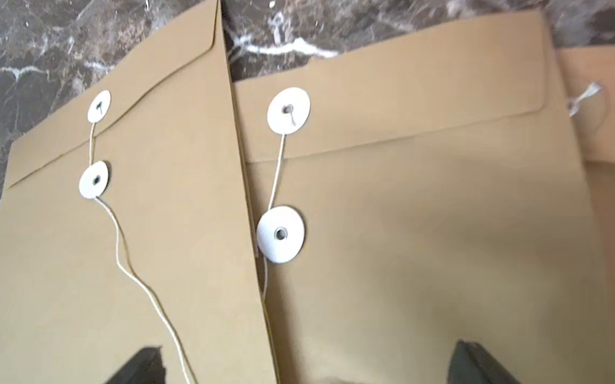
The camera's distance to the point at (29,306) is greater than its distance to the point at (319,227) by 9.1 centimeters.
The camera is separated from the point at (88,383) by 22.2 centimeters.
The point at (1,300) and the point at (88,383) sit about 11.8 centimeters from each other.
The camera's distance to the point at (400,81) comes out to 16.4 centimeters.
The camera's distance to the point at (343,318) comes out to 15.9 centimeters.
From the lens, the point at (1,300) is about 27.7 centimeters away.
